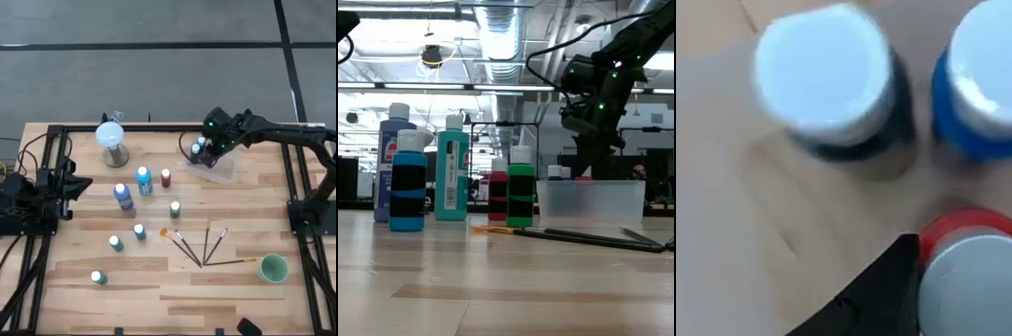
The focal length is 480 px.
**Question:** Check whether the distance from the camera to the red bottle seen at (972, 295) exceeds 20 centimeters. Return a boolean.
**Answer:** false

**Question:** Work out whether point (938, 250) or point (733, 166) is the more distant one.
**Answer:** point (733, 166)

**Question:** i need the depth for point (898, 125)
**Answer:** 12.2 centimeters

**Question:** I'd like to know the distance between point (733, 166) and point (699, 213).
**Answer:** 2.3 centimeters

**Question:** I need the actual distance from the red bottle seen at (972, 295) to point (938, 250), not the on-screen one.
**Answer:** 1.1 centimeters

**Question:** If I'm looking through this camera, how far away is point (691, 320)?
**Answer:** 20.4 centimeters

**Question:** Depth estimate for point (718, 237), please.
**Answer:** 20.5 centimeters

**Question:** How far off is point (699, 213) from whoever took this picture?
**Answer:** 20.7 centimeters

